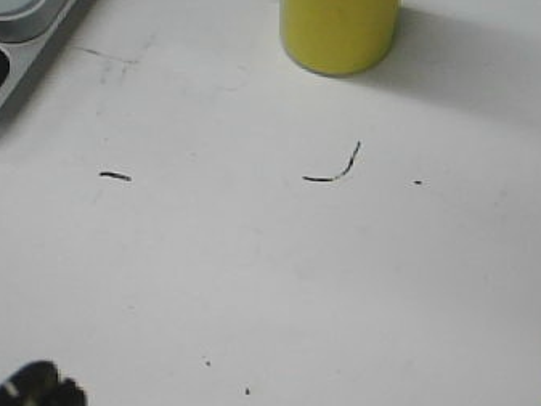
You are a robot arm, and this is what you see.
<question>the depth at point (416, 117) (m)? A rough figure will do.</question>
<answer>around 0.41 m</answer>
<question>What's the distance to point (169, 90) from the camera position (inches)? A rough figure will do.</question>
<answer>around 16 in</answer>
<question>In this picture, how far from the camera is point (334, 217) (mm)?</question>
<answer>around 376 mm</answer>
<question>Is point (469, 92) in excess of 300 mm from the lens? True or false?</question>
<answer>true</answer>
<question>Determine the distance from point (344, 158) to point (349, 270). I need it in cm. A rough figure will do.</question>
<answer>around 6 cm</answer>
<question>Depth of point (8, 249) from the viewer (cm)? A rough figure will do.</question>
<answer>around 37 cm</answer>
